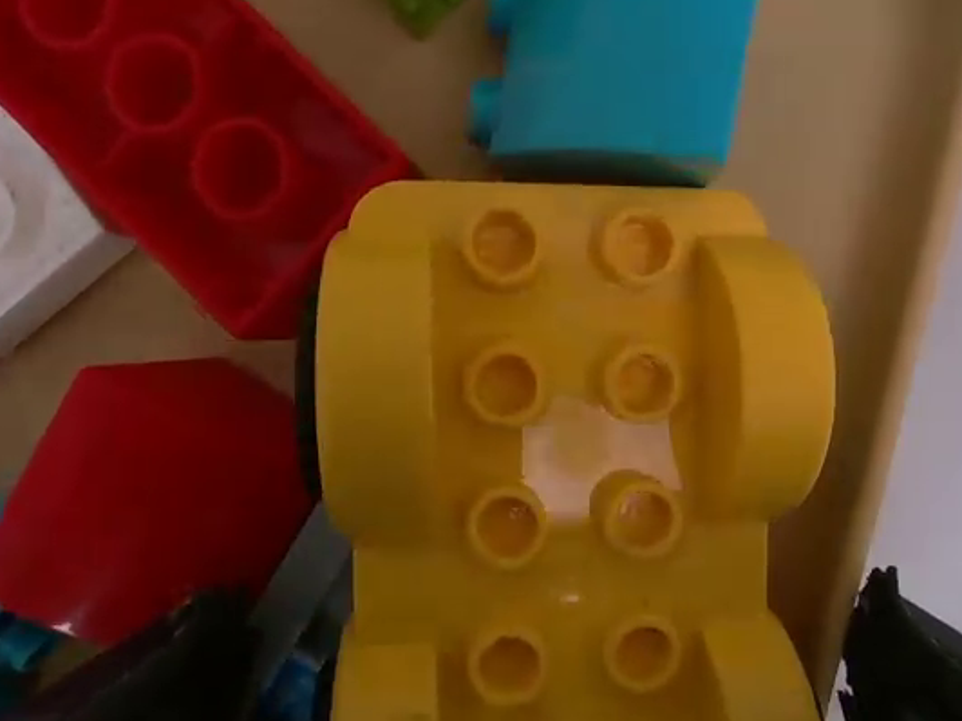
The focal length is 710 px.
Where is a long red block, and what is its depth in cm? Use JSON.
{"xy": [154, 82], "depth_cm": 9.0}
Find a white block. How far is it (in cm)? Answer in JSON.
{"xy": [9, 208], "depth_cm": 10.0}
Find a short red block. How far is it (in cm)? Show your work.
Position in the image: (154, 492)
Opposite edges: (86, 638), (234, 364)
Span in the image = √((234 − 86)² + (638 − 364)²) = 311 px
True span ≈ 4.1 cm
Distance from the camera = focal length × true span ÷ span in the image = 710 × 4.1 ÷ 311 = 9.4 cm
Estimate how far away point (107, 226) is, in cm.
10.1
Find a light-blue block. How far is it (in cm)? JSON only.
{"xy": [631, 47], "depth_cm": 8.0}
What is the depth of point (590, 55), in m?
0.083
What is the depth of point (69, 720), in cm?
6.0
